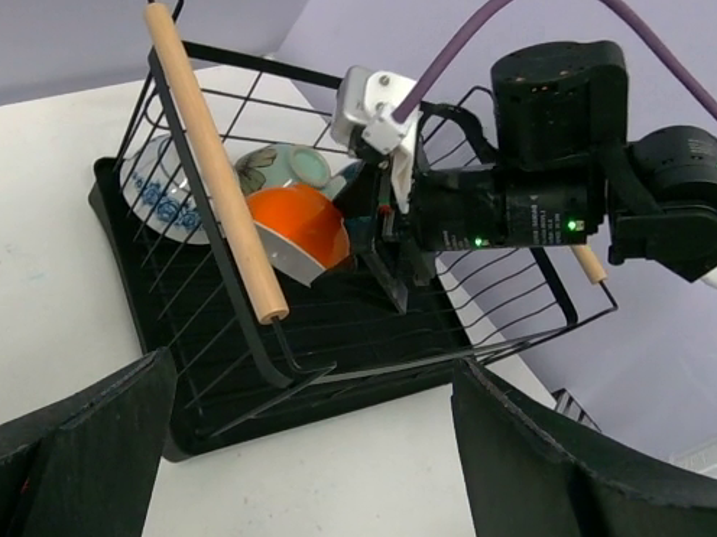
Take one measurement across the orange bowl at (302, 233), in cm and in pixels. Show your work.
Real size ≈ 7.4 cm
Opposite edges: (285, 186), (320, 273)
Size in the image = √((320 - 285)² + (273 - 186)²) = 94 px
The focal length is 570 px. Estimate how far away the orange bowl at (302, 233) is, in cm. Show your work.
Depth = focal length × real size / size in the image = 570 × 7.4 / 94 = 44.9 cm
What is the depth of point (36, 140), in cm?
55.5
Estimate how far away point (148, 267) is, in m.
0.500
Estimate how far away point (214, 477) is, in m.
0.498
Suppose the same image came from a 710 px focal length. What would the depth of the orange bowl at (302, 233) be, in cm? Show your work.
Depth = focal length × real size / size in the image = 710 × 7.4 / 94 = 55.9 cm
